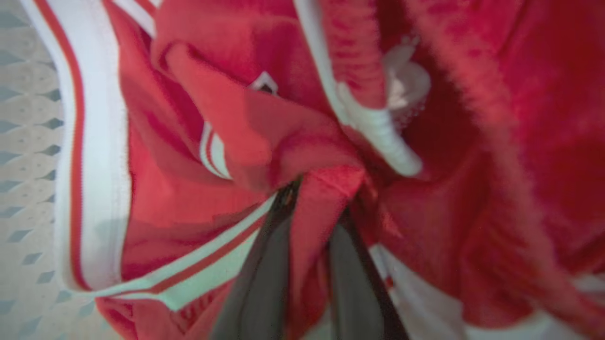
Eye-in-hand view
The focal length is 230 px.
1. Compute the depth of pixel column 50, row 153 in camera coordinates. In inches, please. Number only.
3.9
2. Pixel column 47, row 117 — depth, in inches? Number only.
3.7
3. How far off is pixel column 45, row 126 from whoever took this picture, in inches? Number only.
3.8
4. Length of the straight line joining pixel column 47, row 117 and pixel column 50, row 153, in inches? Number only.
0.6
